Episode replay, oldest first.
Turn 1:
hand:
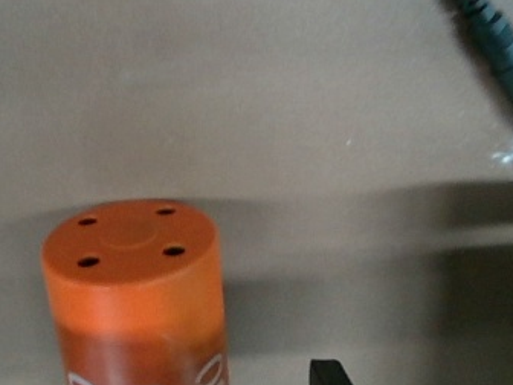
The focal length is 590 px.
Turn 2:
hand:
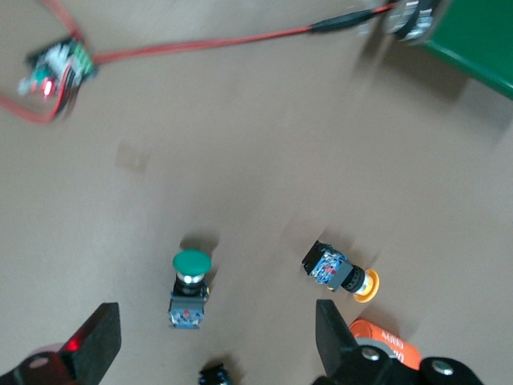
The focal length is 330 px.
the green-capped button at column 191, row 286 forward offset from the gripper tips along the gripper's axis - 16 cm
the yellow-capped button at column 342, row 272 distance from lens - 35 cm
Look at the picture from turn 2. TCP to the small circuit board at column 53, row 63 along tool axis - 12 cm
